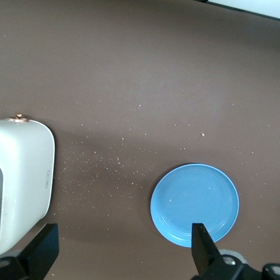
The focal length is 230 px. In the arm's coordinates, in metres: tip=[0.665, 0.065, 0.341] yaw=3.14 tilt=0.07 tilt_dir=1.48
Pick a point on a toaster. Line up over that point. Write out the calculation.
Toaster: pixel (16, 169)
Where the gripper would land: (136, 145)
Offset right in the image ≈ -0.187 m
Offset up in the image ≈ -0.007 m
Image right, in the arm's axes = (cos(yaw), sin(yaw)) = (cos(3.14), sin(3.14)) = (-1.000, 0.002)
Image up, in the arm's axes = (-sin(yaw), cos(yaw)) = (-0.002, -1.000)
Move = offset right × image right + offset up × image up = -0.187 × (-1.000, 0.002) + (-0.007) × (-0.002, -1.000) = (0.187, 0.007) m
Goal = tip + move = (0.665, 0.065) + (0.187, 0.007) = (0.852, 0.072) m
Length of the move = √(0.187² + 0.007²) = 0.187 m
Already lined up (within 0.02 m)? 0.187 ≥ 0.02, so no
